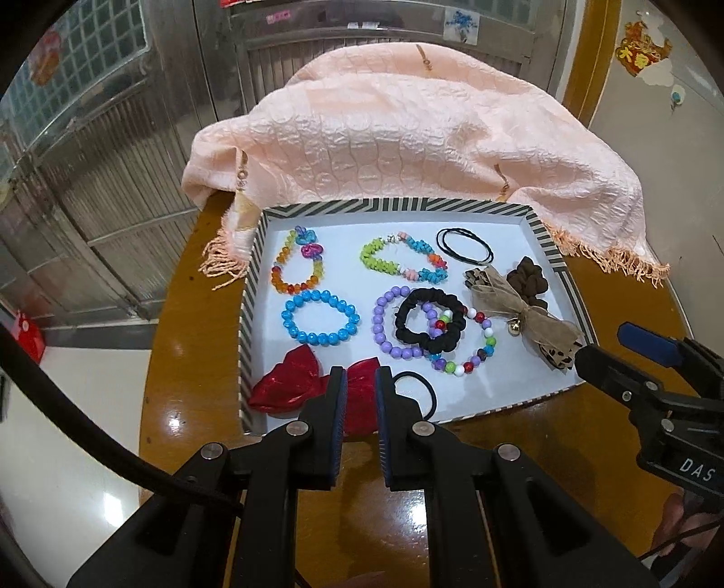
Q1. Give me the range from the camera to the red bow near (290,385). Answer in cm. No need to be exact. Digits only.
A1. 20

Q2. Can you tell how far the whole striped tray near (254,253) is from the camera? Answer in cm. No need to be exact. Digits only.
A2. 24

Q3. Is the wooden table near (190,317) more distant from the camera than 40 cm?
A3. No

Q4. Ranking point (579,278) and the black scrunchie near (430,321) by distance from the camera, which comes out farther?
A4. point (579,278)

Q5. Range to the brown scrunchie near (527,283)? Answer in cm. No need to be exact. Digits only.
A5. 25

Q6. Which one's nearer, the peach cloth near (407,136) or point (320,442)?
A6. point (320,442)

